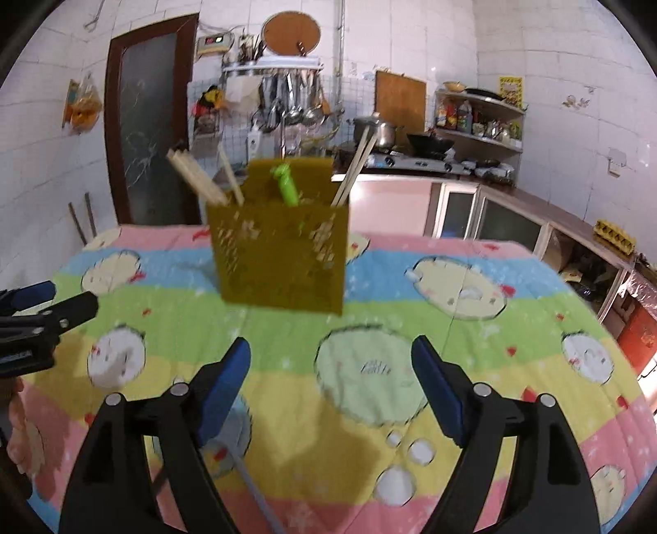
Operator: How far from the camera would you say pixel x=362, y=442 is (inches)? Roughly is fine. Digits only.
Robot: 6
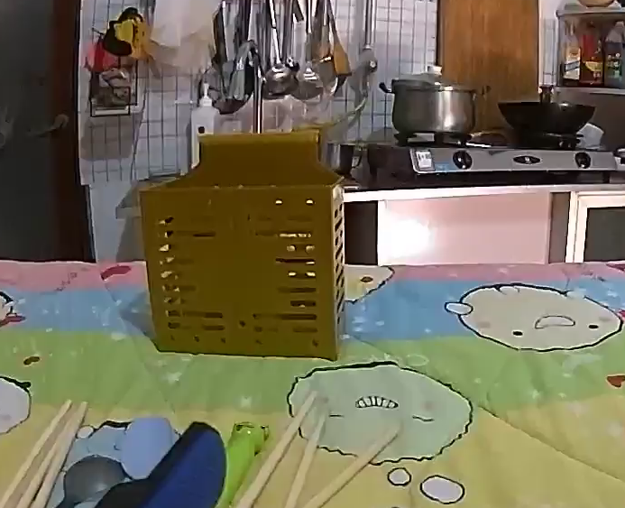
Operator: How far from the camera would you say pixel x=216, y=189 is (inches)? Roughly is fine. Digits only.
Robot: 16
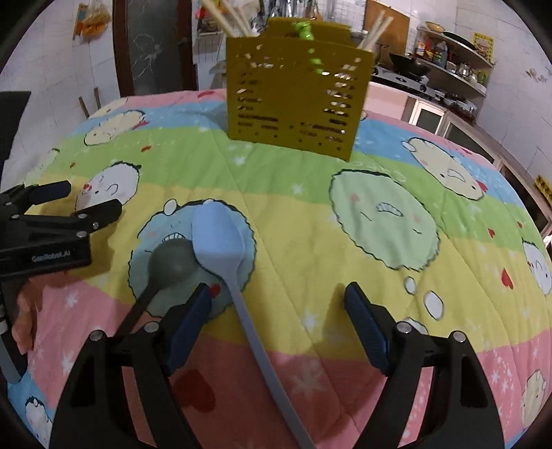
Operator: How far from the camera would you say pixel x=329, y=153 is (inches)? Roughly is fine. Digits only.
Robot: 9
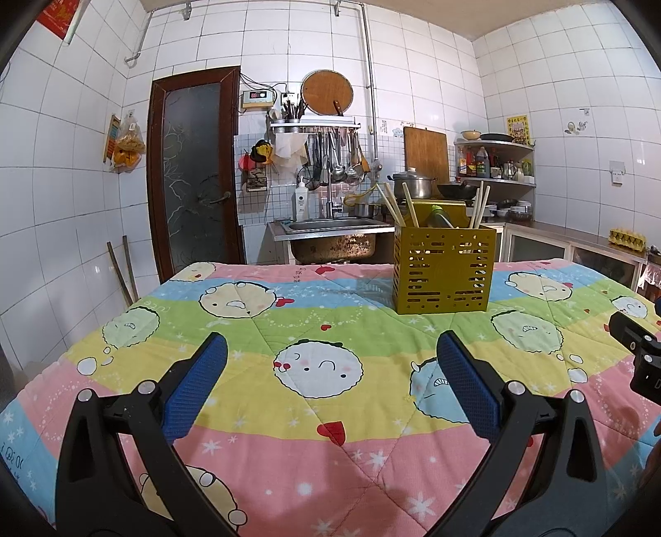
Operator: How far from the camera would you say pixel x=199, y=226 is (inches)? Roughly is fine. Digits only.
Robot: 60
